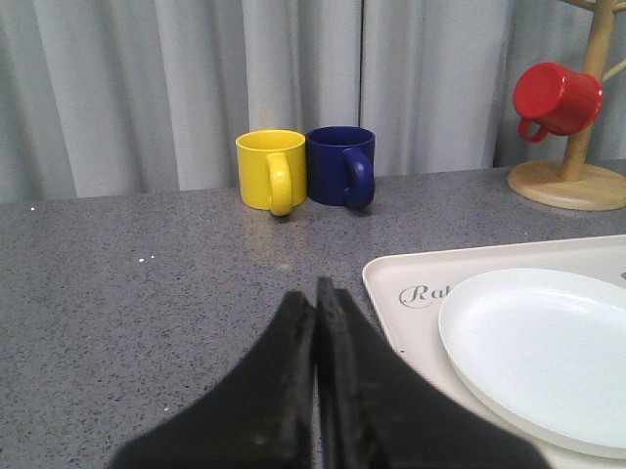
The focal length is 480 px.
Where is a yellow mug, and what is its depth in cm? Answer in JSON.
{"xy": [270, 155], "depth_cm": 56.6}
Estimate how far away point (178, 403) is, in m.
0.330
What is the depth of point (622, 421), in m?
0.304
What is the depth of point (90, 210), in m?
0.619
